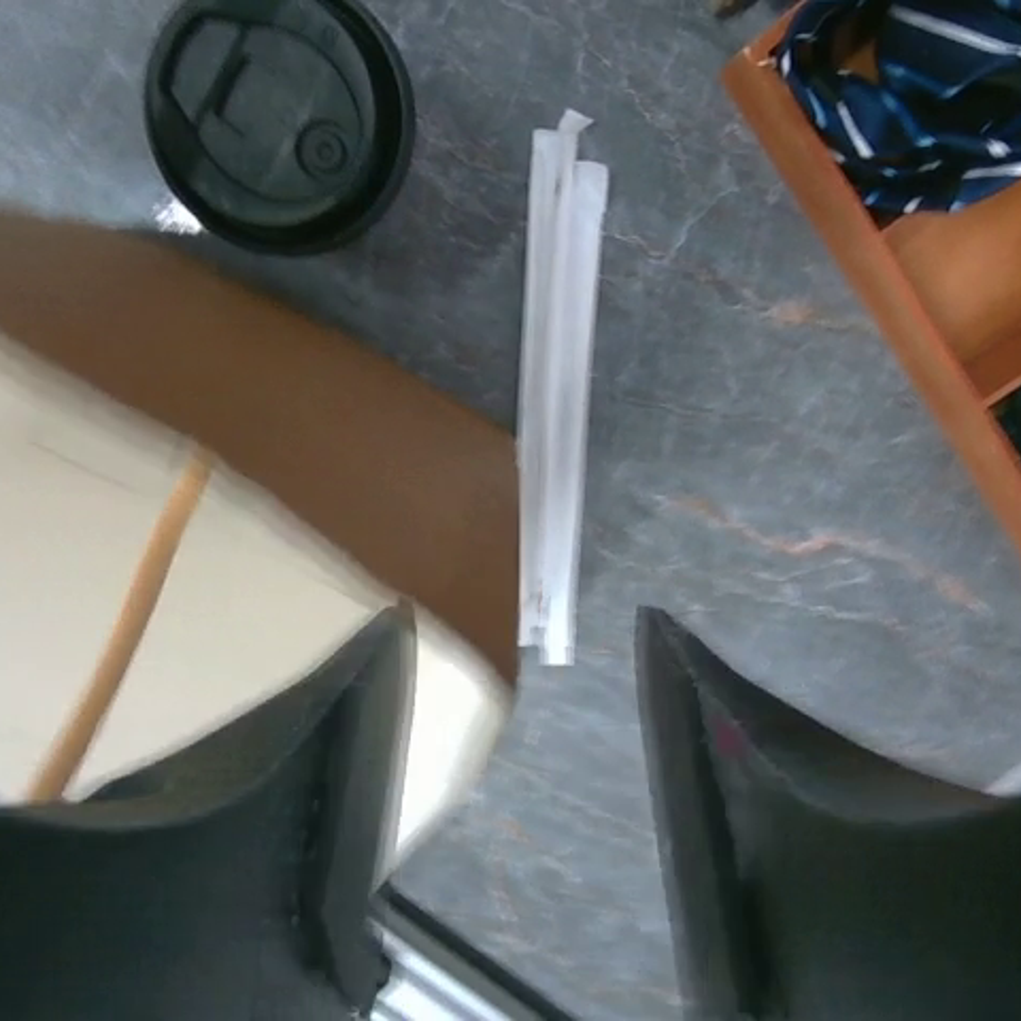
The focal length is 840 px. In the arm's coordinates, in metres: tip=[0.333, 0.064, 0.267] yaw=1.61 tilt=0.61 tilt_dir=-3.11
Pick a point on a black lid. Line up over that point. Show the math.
Black lid: at (279, 107)
Going straight down, the gripper lands at: (523, 421)
Error right in the image ≈ -0.078 m
Error up in the image ≈ 0.116 m
Image right, in the arm's axes = (cos(yaw), sin(yaw)) = (cos(1.61), sin(1.61)) = (-0.039, 0.999)
Image up, in the arm's axes = (-sin(yaw), cos(yaw)) = (-0.999, -0.039)
Move = error right × image right + error up × image up = -0.078 × (-0.039, 0.999) + 0.116 × (-0.999, -0.039) = (-0.113, -0.082) m
Target = tip + move = (0.333, 0.064) + (-0.113, -0.082) = (0.220, -0.018) m
Distance to move = √((-0.113)² + (-0.082)²) = 0.140 m
Lined up to begin with (within 0.02 m)? 0.140 ≥ 0.02, so no
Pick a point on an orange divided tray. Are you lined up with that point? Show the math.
Orange divided tray: at (985, 292)
Going straight down, the gripper lands at: (523, 421)
Error right in the image ≈ 0.209 m
Error up in the image ≈ 0.060 m
Image right, in the arm's axes = (cos(yaw), sin(yaw)) = (cos(1.61), sin(1.61)) = (-0.039, 0.999)
Image up, in the arm's axes = (-sin(yaw), cos(yaw)) = (-0.999, -0.039)
Move = error right × image right + error up × image up = 0.209 × (-0.039, 0.999) + 0.060 × (-0.999, -0.039) = (-0.068, 0.206) m
Target = tip + move = (0.333, 0.064) + (-0.068, 0.206) = (0.265, 0.270) m
Distance to move = √((-0.068)² + 0.206²) = 0.217 m
Lined up (within 0.02 m)? 0.217 ≥ 0.02, so no
